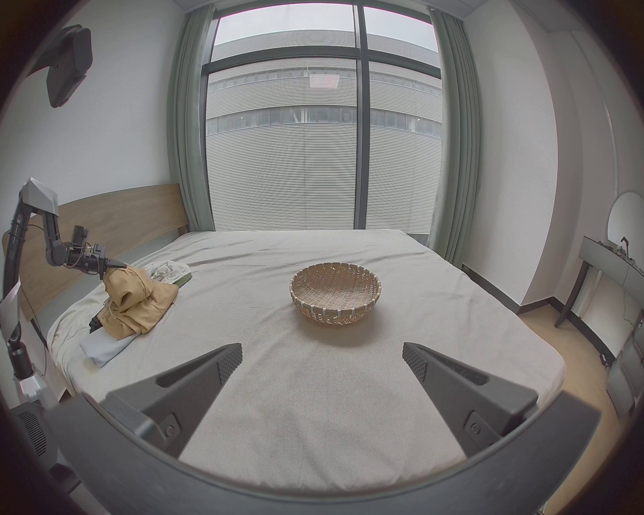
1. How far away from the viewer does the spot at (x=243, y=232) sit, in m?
Approx. 1.355 m.
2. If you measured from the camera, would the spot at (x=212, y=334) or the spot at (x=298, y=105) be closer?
The spot at (x=212, y=334).
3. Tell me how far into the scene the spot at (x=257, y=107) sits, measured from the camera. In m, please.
Approx. 1.153 m.
